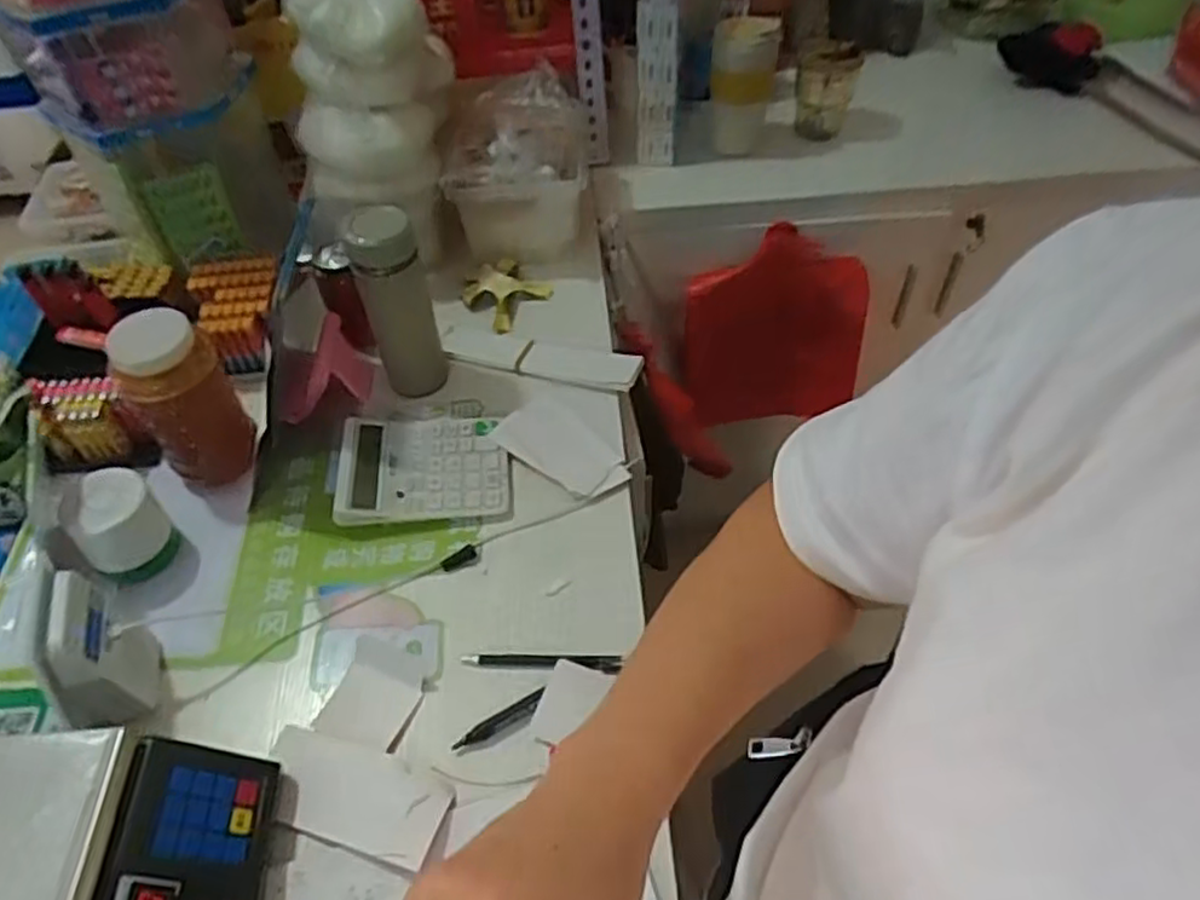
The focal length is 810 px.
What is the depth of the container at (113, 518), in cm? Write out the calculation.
Edge pixels: (85, 474), (151, 576)
True size ≈ 11.0 cm
Size in the image = √((151 - 85)² + (576 - 474)²) = 121 px
Distance from the camera = focal length × true size / size in the image = 810 × 11.0 / 121 = 73.6 cm
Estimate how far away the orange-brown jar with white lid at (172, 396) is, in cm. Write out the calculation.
Edge pixels: (135, 312), (225, 484)
True size ≈ 17.7 cm
Size in the image = √((225 - 135)² + (484 - 312)²) = 194 px
Distance from the camera = focal length × true size / size in the image = 810 × 17.7 / 194 = 73.9 cm
